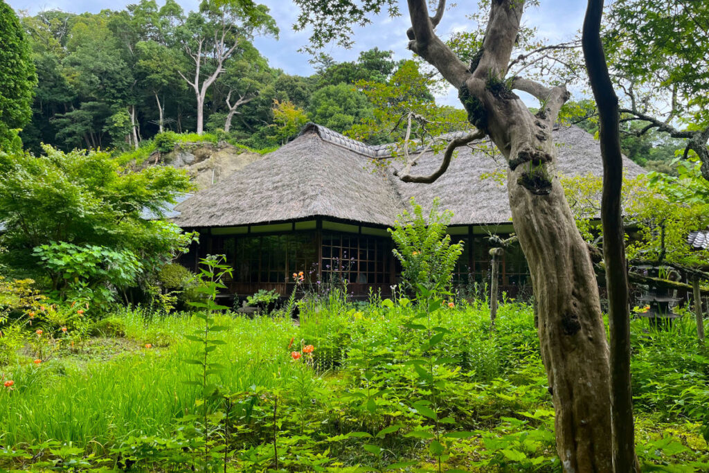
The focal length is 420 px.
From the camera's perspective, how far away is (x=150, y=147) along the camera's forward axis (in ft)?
69.8

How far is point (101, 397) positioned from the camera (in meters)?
2.45

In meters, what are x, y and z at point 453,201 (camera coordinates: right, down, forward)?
(2.56, -0.89, 10.84)

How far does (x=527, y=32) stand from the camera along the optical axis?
4.11 metres

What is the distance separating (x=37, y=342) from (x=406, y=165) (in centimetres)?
374

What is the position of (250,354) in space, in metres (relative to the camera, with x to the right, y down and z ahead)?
(-0.83, 0.94, 3.35)

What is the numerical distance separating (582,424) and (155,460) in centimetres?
169

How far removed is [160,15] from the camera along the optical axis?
26.9 meters

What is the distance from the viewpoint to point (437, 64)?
2809mm

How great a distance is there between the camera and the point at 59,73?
23422 millimetres

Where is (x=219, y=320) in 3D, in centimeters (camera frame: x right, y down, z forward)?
(-190, 119, 592)

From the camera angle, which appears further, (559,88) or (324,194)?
(324,194)

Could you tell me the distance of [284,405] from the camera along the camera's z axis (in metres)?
2.49

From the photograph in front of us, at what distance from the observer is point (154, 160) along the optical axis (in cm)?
1923

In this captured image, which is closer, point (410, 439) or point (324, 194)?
point (410, 439)

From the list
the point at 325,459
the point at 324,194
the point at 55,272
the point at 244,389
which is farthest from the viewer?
the point at 324,194

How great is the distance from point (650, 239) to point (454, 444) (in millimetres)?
4923

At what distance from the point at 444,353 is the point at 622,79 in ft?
8.24

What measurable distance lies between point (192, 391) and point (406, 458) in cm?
129

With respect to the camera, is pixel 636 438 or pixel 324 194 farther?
pixel 324 194

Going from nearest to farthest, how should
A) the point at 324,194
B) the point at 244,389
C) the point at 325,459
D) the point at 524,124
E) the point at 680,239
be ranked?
1. the point at 325,459
2. the point at 524,124
3. the point at 244,389
4. the point at 680,239
5. the point at 324,194

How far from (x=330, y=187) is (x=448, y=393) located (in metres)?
7.88

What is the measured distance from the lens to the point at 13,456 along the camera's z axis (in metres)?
1.94
